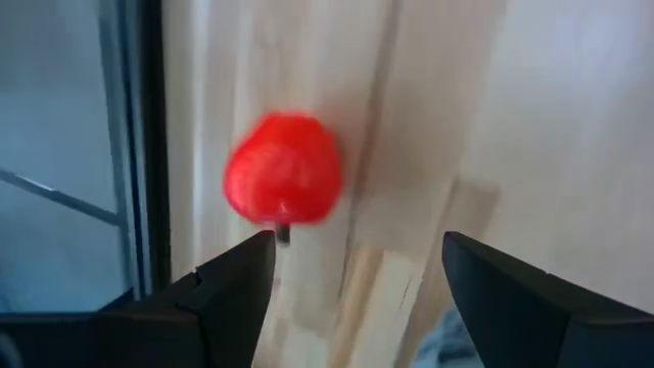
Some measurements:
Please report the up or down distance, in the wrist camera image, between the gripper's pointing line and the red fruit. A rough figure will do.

10mm up

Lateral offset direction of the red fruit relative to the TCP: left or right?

Left

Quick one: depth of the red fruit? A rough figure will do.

Approximately 152mm

